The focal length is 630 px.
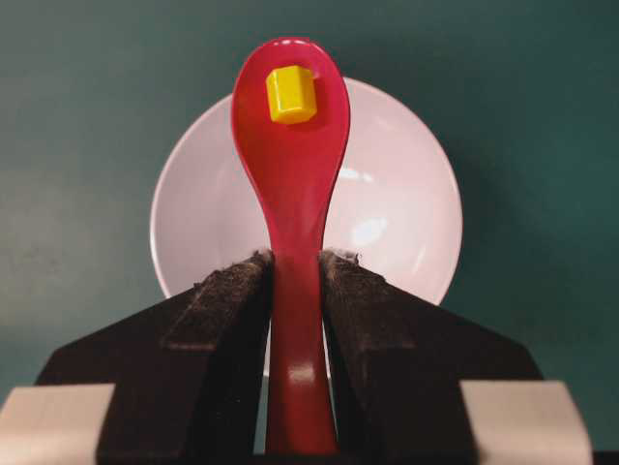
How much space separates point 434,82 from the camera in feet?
1.275

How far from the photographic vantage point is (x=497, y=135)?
37.9cm

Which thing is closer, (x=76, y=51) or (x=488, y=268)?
(x=488, y=268)

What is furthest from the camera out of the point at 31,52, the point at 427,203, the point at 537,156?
the point at 31,52

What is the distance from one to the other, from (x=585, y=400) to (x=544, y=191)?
0.120 meters

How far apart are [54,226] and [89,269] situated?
0.123 ft

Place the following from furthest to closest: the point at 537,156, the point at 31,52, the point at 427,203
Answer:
the point at 31,52 → the point at 537,156 → the point at 427,203

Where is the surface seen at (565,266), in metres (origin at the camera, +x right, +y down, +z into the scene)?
(0.149, 0.014, 0.360)

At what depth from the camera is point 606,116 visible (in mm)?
376

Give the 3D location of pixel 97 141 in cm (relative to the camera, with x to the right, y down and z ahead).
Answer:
(-13.4, -6.4, 40.4)

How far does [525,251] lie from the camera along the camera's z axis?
364 millimetres

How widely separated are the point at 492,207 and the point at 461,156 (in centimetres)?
3.6

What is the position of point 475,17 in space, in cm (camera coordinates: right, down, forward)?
(10.7, -14.0, 39.5)

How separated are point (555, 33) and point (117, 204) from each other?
29.2 cm

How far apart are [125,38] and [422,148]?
22.1cm

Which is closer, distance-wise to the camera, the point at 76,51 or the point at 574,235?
the point at 574,235

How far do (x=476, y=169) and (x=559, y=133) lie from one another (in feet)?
0.178

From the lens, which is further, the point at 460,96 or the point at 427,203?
the point at 460,96

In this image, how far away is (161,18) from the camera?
0.416 m

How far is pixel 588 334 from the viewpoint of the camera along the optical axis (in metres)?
0.351

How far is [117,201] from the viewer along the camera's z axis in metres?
0.395

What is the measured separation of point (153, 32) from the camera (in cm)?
41.5

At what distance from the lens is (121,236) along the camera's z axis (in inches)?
15.34
